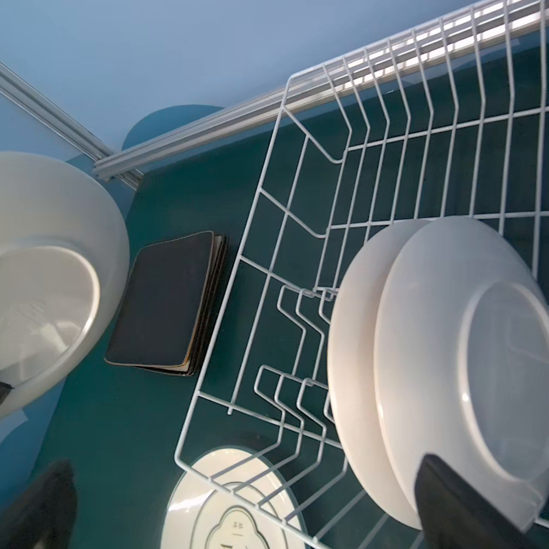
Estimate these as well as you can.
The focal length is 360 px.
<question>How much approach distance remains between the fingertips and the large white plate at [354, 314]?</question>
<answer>I'd say 124 mm.</answer>
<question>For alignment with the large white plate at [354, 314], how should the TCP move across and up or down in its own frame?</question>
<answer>The gripper should go 74 mm right and 37 mm down.</answer>
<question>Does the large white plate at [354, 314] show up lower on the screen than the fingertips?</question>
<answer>No.</answer>
